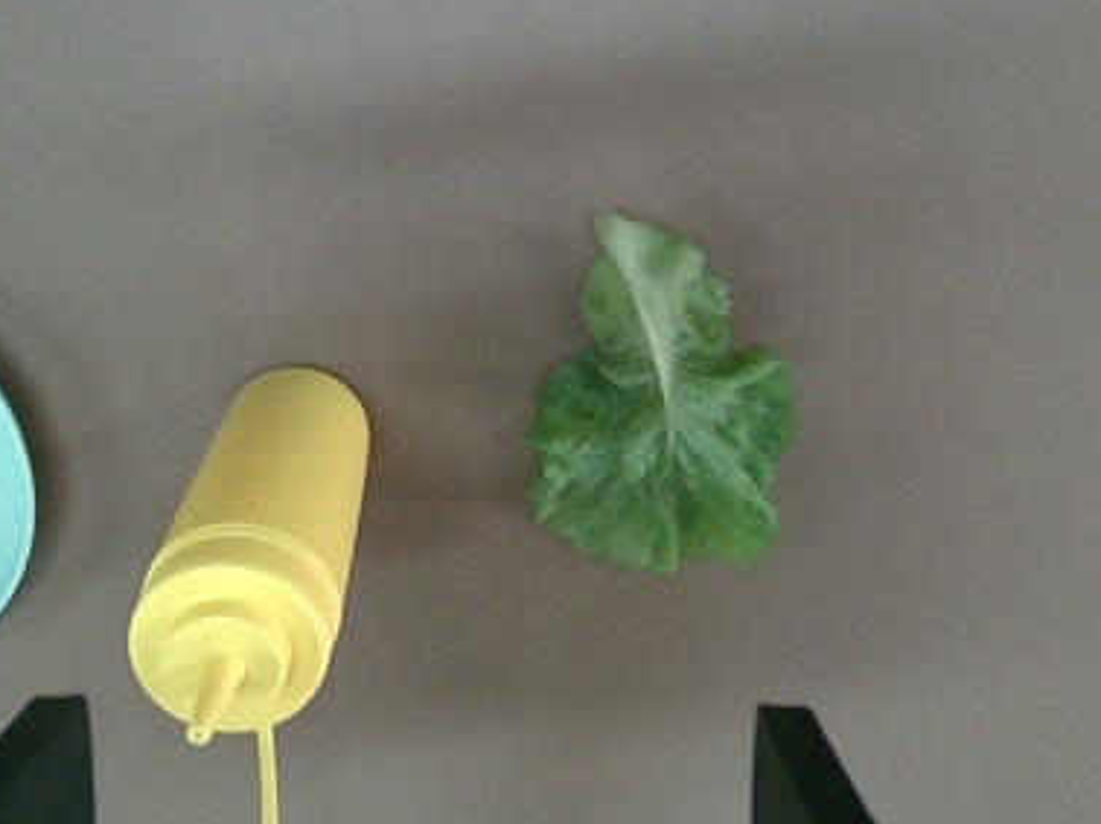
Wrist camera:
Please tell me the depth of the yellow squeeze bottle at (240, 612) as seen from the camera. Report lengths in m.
0.332 meters.
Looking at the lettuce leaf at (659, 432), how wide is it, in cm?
11.0 centimeters.
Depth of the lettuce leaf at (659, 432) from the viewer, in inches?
19.1 inches.
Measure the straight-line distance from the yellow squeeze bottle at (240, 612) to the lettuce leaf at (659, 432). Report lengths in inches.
8.4 inches.
